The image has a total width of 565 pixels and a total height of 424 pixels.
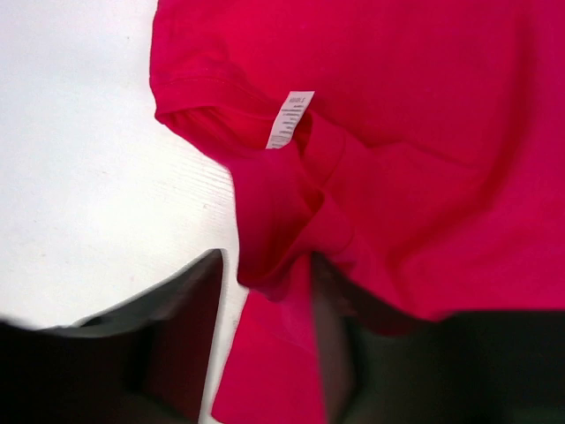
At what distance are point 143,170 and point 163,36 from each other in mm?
98

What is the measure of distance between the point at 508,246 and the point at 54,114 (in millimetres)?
339

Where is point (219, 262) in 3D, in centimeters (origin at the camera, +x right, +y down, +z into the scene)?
(-2.5, 1.9, 14.7)

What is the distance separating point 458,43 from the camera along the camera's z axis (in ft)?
0.65

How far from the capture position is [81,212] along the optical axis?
0.29 meters

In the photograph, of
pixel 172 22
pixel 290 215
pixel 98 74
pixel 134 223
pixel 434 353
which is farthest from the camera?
pixel 134 223

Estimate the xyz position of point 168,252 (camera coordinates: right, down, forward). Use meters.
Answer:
(-0.093, 0.029, 0.291)

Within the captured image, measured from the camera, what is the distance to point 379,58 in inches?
8.18

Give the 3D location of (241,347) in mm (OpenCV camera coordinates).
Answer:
(-33, 116, 308)

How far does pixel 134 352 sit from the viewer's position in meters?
0.06

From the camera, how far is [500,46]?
196 mm

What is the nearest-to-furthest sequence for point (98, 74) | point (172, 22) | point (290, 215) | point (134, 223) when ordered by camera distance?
point (290, 215)
point (172, 22)
point (98, 74)
point (134, 223)

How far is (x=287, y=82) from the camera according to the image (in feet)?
0.72

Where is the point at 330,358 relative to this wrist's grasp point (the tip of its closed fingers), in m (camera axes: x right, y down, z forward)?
(0.020, 0.022, -0.054)

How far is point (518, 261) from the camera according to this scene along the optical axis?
22.1 cm

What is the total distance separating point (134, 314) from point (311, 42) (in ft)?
0.63

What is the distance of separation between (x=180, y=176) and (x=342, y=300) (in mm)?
206

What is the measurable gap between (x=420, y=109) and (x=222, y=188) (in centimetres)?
14.7

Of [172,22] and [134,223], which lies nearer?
[172,22]

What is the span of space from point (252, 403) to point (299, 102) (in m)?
0.27

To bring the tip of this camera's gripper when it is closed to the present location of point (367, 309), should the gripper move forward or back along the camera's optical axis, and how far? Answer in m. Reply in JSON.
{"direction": "back", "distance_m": 0.067}

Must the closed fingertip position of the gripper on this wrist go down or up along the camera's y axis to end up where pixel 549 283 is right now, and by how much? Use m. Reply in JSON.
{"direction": "down", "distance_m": 0.026}

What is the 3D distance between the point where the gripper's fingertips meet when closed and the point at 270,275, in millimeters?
33

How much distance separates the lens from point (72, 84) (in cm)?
25.3

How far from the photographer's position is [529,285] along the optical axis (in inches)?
8.87

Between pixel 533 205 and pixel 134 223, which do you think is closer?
pixel 533 205

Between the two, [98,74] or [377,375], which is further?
[98,74]
